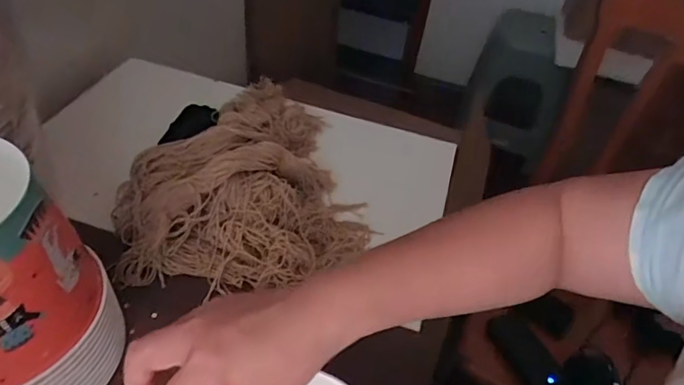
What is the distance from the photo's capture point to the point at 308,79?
1.17 m

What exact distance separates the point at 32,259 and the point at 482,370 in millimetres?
765

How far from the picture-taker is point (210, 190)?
0.53m

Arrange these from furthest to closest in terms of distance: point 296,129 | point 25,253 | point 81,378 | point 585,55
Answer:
point 585,55, point 296,129, point 81,378, point 25,253

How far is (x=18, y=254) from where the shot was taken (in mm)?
312

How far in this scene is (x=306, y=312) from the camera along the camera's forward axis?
0.960 feet

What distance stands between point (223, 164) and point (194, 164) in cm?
5.6

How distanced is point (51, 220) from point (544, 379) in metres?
0.84

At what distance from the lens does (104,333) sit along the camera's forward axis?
0.43 meters

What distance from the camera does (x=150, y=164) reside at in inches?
21.92

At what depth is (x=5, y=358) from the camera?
1.100 ft

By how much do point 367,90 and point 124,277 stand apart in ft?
2.55

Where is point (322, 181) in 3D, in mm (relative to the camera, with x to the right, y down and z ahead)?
(-26, -15, 643)

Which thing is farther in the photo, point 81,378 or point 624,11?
point 624,11

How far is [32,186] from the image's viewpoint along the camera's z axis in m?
0.33

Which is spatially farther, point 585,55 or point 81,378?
point 585,55

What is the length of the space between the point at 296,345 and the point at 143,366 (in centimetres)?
9.4

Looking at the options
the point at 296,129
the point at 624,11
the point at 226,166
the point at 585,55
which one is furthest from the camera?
the point at 585,55

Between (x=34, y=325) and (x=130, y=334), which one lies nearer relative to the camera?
(x=34, y=325)

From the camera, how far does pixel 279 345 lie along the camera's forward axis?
11.00 inches

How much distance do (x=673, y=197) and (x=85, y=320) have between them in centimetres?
43.5

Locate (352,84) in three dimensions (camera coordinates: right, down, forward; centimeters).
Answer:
(2.5, -27.3, 120.9)

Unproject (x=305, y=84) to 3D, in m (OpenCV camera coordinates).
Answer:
(-0.090, -0.265, 1.177)
